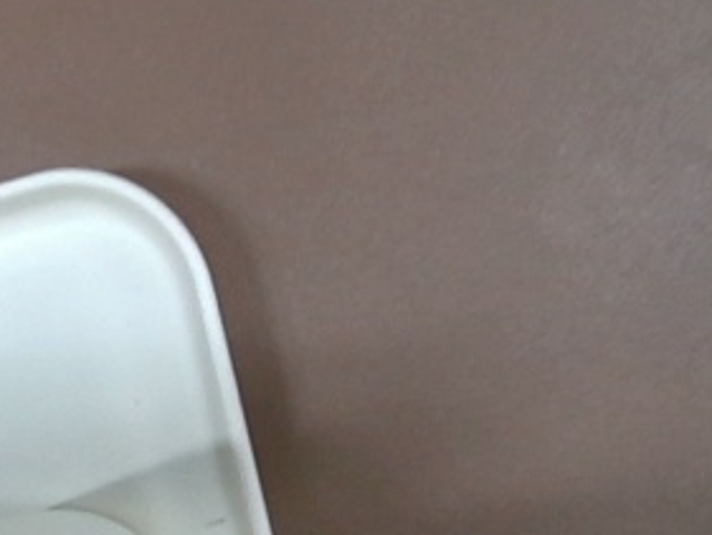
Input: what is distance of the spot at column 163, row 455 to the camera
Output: 0.216 m
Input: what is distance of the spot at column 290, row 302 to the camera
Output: 0.222 m
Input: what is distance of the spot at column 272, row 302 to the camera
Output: 0.222 m
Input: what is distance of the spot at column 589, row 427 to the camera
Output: 0.215 m
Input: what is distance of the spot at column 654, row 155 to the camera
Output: 0.217 m
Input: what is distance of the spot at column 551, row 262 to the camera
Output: 0.218 m
